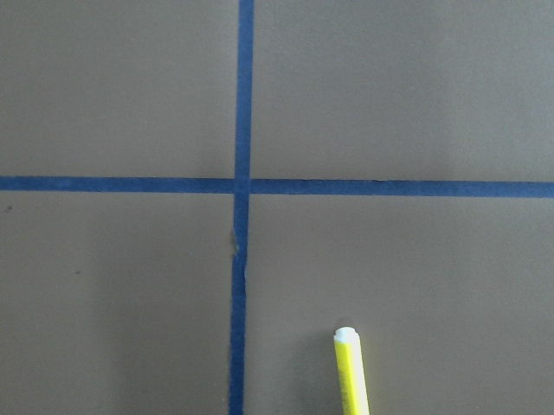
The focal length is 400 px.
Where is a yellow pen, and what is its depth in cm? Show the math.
Location: (347, 339)
Endpoints: (339, 373), (363, 369)
Size in pixels = √((363 - 339)² + (373 - 369)²) = 24 px
Actual size ≈ 1.5 cm
Distance from the camera = focal length × actual size / size in pixels = 400 × 1.5 / 24 = 25.0 cm
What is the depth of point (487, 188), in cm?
25.6
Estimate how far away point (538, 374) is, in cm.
25.5
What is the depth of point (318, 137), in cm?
26.1
